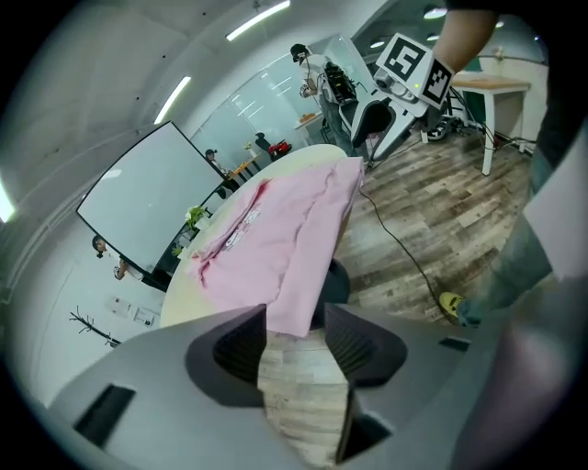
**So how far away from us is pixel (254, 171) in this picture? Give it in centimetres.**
~347.3 centimetres

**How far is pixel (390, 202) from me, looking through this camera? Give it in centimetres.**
~100.7 centimetres

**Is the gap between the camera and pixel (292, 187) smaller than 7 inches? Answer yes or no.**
no

